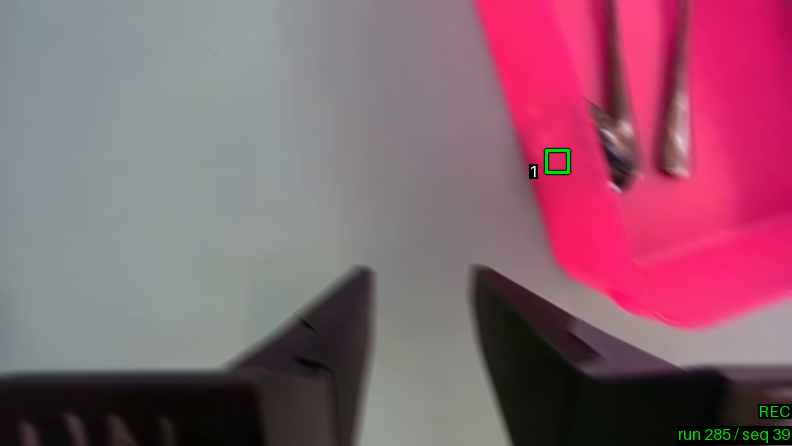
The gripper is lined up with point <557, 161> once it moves 5.7 cm to the right and 2.2 cm up.
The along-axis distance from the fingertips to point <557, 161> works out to 7.0 cm.
